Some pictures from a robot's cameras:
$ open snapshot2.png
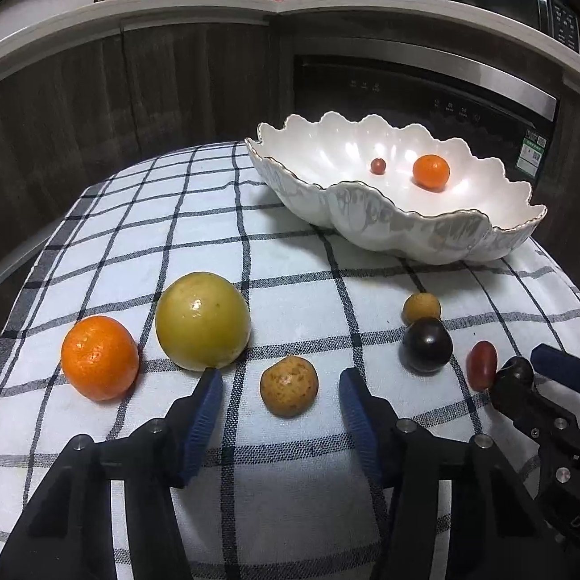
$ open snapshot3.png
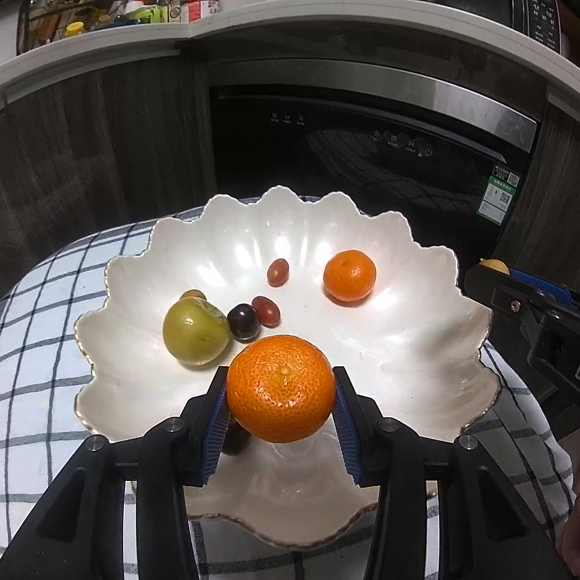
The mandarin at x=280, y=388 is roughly 1.6 inches across.
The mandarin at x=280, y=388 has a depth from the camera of 3.7 inches.
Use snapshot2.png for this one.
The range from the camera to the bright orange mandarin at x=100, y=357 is 4.2 inches.
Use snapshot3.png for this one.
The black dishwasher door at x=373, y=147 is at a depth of 14.1 inches.
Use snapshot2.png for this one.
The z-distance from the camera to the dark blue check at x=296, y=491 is 3.7 inches.
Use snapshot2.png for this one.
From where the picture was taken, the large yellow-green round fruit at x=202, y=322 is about 4.5 inches away.
